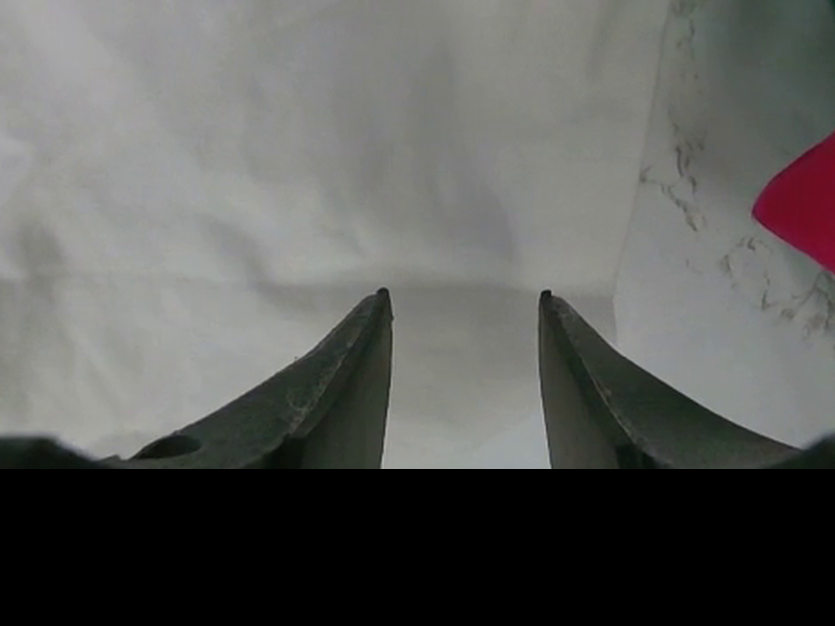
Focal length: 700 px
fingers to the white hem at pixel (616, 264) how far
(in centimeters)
5.1

